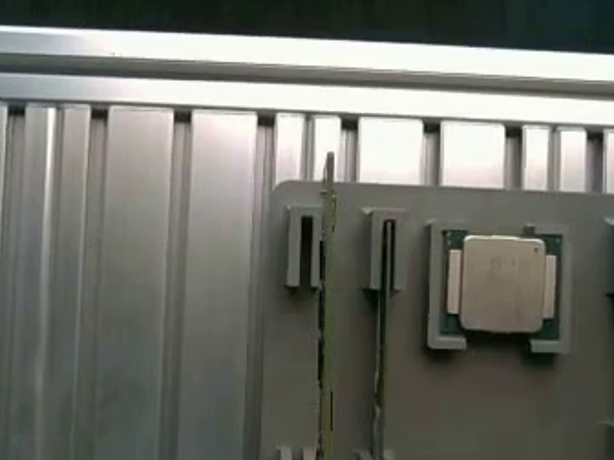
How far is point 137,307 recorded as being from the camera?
1.106ft

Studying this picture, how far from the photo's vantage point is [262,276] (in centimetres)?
34.1

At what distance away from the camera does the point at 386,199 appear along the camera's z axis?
340mm

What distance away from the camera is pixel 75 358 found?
1.095 feet

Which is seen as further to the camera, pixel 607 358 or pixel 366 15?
pixel 366 15

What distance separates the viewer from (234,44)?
350 millimetres

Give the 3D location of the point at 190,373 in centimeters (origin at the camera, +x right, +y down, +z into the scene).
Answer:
(-5.5, 6.8, 33.5)

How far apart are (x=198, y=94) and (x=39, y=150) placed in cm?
8.0

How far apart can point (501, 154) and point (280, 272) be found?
0.398ft

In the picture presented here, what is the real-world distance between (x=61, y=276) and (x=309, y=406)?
132 mm

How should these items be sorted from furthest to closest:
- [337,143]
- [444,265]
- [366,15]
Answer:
[366,15] → [337,143] → [444,265]

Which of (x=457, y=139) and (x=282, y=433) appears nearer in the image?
(x=282, y=433)

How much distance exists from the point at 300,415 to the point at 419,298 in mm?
77

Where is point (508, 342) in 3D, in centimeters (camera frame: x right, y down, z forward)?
(9.4, 5.2, 33.5)

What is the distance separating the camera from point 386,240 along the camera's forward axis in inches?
12.47

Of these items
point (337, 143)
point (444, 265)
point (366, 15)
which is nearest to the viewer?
point (444, 265)

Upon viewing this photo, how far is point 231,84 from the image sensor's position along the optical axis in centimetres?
34.8

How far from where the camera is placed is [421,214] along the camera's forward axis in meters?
0.339

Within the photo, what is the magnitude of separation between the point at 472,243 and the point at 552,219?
0.046m

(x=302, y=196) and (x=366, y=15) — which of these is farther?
(x=366, y=15)

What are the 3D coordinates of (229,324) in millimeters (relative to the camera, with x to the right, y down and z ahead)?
(-37, 45, 338)

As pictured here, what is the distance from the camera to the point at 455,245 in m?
0.328

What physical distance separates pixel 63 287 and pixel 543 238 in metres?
0.225
